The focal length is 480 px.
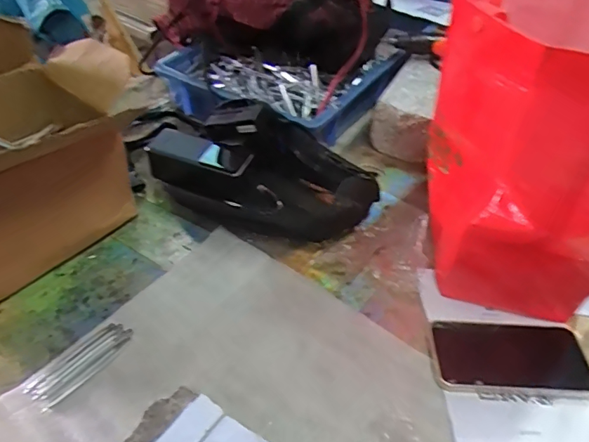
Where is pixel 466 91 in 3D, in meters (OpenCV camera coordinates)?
(0.147, -0.111, 0.415)

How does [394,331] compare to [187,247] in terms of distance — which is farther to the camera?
[187,247]

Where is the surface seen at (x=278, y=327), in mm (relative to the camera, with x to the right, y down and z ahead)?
(-16, 106, 477)

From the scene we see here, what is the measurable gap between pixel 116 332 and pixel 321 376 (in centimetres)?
20.1

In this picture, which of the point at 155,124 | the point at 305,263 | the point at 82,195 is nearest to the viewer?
the point at 82,195

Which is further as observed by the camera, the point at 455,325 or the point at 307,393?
the point at 455,325

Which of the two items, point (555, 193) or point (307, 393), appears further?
point (307, 393)

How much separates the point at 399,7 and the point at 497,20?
1.768ft

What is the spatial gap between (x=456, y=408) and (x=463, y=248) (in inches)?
5.92

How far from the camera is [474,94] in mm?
405

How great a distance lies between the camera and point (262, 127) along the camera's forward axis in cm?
59.4

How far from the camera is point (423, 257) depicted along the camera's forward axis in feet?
1.748

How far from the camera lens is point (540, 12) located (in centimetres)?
48.5

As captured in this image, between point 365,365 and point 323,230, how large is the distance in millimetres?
170

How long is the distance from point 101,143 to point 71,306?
16.8 centimetres

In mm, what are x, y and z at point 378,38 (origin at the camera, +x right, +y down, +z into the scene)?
(125, -273, 722)

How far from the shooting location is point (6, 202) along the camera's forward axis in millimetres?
415

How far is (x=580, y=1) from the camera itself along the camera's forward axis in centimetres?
47.5

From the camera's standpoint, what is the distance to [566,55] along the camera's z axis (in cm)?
31.6

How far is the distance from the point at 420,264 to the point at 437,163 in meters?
0.112

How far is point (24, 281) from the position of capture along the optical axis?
1.601ft

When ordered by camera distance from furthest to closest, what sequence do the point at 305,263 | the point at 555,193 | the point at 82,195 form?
the point at 305,263 → the point at 82,195 → the point at 555,193

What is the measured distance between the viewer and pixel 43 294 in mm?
492
